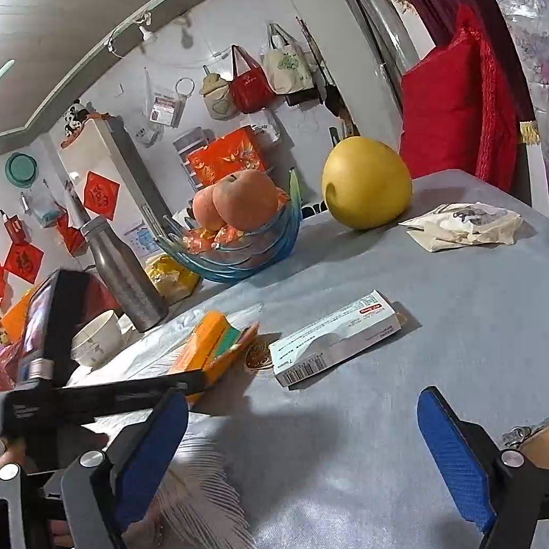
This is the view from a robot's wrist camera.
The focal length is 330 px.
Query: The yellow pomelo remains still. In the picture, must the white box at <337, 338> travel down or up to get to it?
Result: up
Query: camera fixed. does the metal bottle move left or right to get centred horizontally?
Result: right
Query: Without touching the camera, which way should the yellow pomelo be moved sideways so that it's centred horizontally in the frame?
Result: left
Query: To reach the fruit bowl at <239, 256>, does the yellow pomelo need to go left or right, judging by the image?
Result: left
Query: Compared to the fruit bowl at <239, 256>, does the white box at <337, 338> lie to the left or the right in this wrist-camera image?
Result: right
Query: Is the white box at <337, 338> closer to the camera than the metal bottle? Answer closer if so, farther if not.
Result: closer
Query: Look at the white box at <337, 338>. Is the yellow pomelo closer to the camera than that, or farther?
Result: farther
